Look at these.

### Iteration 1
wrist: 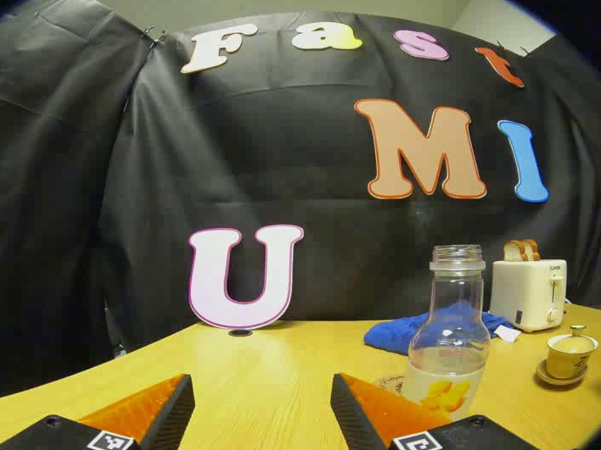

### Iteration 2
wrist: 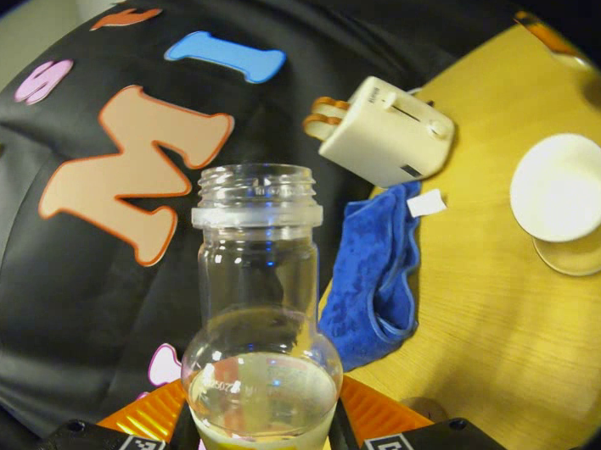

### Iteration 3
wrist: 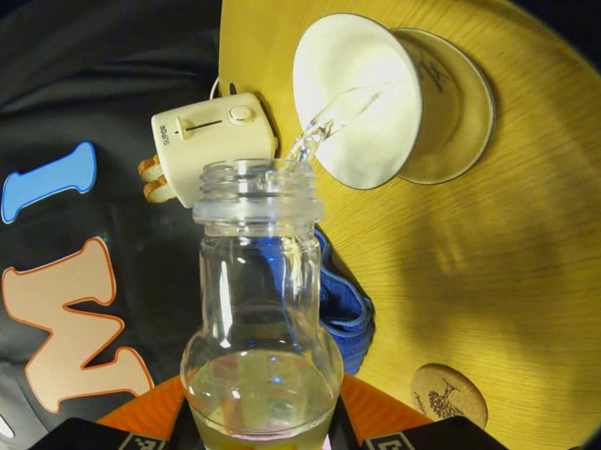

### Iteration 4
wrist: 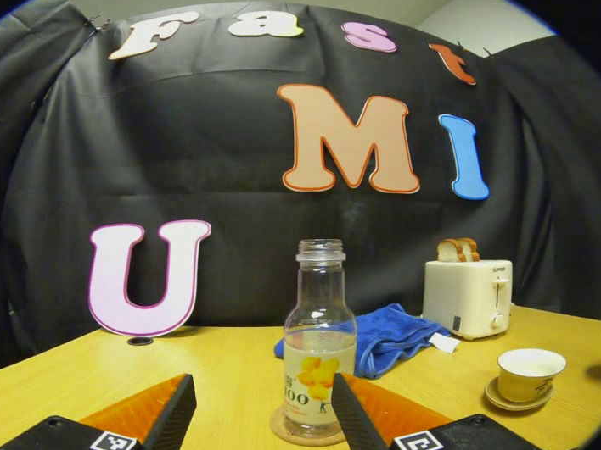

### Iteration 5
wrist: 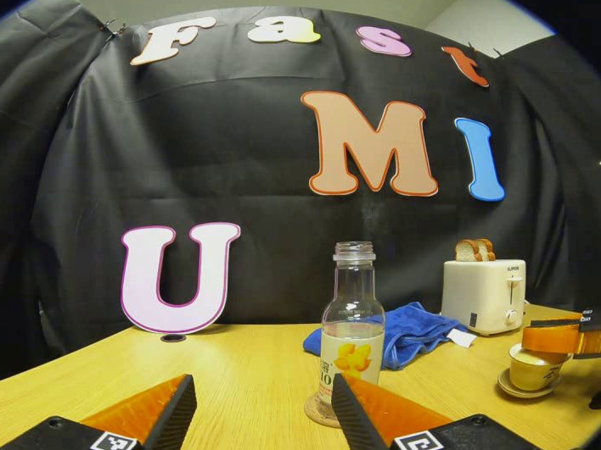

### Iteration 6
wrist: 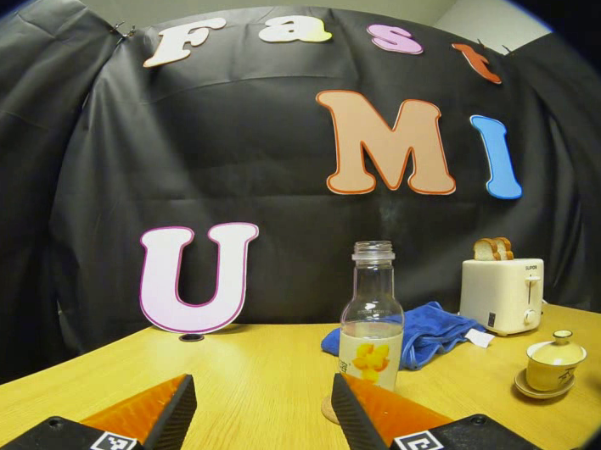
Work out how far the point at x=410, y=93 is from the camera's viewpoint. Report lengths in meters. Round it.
0.78
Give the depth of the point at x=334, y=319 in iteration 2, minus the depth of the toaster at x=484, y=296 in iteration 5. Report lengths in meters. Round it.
-0.08
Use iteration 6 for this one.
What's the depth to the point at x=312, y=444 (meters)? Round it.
0.19
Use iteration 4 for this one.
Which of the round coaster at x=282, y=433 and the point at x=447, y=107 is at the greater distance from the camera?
point at x=447, y=107
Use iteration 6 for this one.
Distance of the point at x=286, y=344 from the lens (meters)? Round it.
0.56
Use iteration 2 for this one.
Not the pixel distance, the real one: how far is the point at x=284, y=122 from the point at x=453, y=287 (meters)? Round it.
0.61
